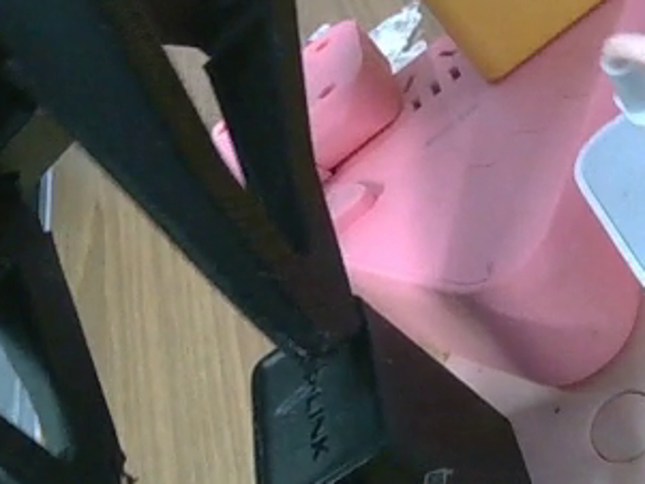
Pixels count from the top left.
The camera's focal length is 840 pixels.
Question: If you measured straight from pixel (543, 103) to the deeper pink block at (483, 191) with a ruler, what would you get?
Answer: 23mm

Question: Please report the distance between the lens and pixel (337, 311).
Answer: 132mm

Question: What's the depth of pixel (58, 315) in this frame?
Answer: 179mm

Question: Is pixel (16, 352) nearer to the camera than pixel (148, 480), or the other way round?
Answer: Pixel (16, 352)

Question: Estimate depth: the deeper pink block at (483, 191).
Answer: 168mm

